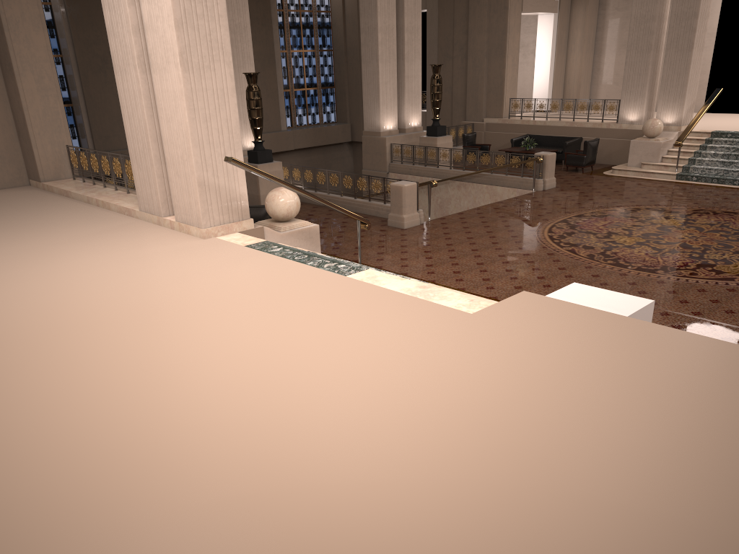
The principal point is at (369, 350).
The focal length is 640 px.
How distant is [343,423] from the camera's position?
3745 millimetres

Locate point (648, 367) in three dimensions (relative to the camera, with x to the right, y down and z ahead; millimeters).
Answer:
(1873, 118, 4270)

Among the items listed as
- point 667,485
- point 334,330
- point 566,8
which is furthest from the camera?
point 566,8

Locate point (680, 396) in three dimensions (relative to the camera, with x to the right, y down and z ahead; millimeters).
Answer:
(1905, 285, 3898)

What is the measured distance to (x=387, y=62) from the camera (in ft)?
57.5

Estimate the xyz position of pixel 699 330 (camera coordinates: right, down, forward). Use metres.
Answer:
(3.74, -0.22, 7.21)

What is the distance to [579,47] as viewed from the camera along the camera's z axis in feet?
75.0

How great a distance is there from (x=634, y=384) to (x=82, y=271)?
5.59m

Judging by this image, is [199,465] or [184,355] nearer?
[199,465]

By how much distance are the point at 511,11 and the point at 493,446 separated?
19.6m

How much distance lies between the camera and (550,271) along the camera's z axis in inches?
369

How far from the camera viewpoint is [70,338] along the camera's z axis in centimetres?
508

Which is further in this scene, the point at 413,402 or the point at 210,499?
the point at 413,402

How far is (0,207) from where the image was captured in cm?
1027

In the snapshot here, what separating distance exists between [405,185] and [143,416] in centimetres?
886

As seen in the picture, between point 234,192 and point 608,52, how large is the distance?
66.1ft

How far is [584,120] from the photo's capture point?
18.9m

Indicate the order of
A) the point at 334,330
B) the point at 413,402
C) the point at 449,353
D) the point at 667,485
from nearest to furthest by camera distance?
the point at 667,485
the point at 413,402
the point at 449,353
the point at 334,330

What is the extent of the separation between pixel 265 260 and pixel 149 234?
2226 millimetres

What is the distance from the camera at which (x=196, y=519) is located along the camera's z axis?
299 cm

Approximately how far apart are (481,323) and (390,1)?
49.2 ft

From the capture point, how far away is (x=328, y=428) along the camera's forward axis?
3700 millimetres

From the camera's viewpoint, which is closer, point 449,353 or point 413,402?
point 413,402
